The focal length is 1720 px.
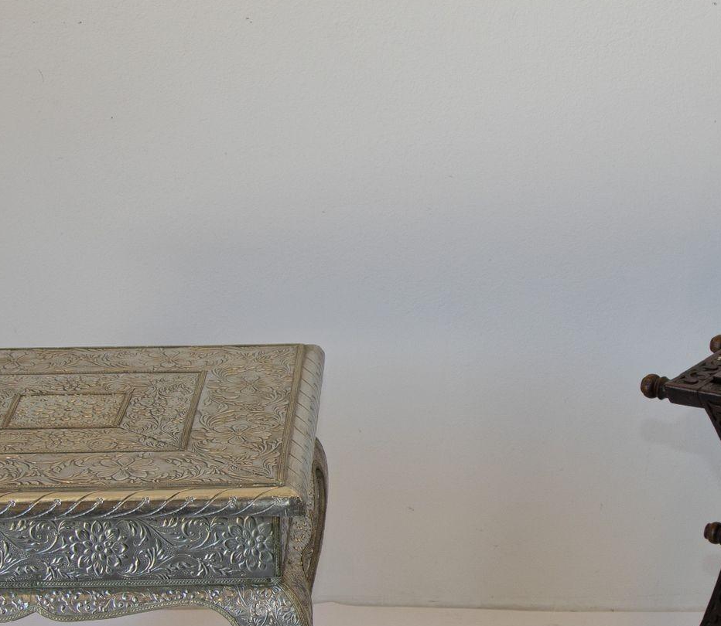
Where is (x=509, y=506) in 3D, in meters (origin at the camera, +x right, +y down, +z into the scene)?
(0.27, 0.35, 3.12)

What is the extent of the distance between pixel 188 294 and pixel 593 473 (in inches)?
31.2

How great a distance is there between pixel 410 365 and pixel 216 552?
1067mm

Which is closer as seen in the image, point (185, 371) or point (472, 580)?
point (185, 371)

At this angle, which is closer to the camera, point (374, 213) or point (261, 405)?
point (261, 405)

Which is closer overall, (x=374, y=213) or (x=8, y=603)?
(x=8, y=603)

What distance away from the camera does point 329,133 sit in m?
2.97

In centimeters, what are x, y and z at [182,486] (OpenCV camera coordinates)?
(-21, 20, 204)

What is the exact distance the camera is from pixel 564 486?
3103 millimetres

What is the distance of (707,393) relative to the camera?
2.14 metres

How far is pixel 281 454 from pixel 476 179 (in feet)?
3.26

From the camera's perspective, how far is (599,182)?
2.96 m

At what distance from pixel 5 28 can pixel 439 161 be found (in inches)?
29.9

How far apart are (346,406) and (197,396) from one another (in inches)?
32.1

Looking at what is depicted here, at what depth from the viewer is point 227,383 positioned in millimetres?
2353

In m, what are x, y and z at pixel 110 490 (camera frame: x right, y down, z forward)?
(-0.29, 0.21, 2.03)

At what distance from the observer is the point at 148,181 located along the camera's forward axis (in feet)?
9.90

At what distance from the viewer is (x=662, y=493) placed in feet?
10.1

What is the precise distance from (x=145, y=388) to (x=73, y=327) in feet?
2.62

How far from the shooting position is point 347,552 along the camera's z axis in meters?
3.17

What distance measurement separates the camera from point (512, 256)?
3.00 meters
